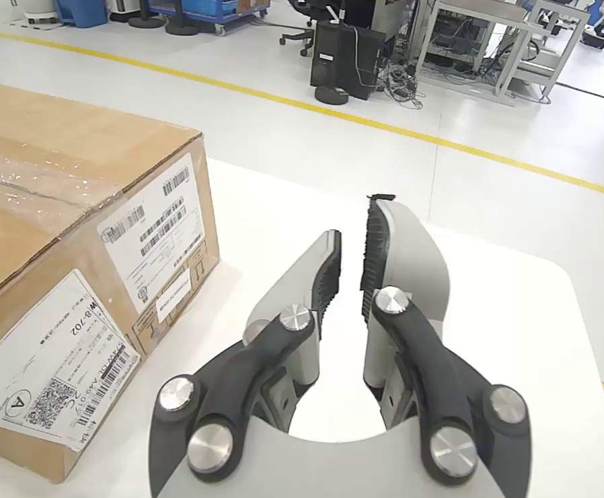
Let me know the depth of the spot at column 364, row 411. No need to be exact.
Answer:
0.30m
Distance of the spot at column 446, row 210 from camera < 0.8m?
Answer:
No
